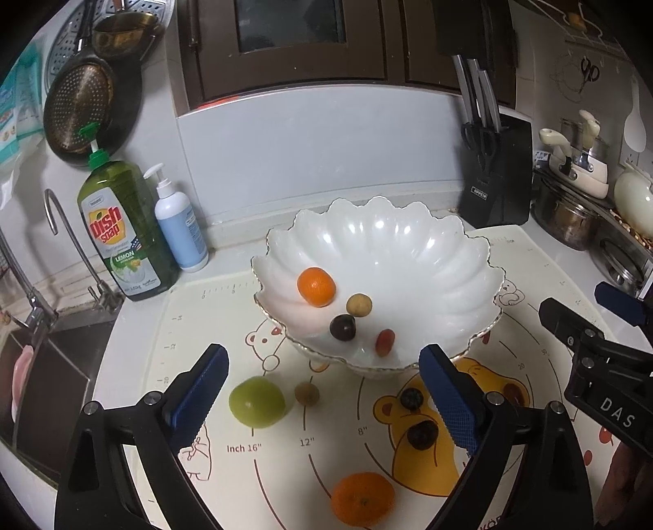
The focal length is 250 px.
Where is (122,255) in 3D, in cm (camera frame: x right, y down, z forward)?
(-29.5, -3.2, 28.1)

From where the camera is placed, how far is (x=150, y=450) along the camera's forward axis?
42 mm

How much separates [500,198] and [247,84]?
19.54 inches

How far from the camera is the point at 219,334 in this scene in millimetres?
284

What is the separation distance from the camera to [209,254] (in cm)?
42.2

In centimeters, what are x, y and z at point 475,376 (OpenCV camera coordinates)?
(15.8, 10.4, 21.3)

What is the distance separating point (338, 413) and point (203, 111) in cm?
43.2

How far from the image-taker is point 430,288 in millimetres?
305

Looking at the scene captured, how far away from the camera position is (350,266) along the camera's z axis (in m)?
0.350

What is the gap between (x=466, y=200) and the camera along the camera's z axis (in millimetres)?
429

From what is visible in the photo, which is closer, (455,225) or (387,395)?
(387,395)

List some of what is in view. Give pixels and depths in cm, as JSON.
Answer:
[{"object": "bowl", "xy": [482, 281], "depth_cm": 24.9}, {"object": "mat", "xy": [196, 326], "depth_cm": 29.6}]

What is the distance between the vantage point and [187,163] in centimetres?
33.4

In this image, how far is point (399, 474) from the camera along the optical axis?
0.154 metres

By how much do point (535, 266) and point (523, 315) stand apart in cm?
14.0

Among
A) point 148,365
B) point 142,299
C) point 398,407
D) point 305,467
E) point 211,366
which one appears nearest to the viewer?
point 211,366

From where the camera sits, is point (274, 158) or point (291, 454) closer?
point (291, 454)

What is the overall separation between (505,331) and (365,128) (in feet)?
1.218
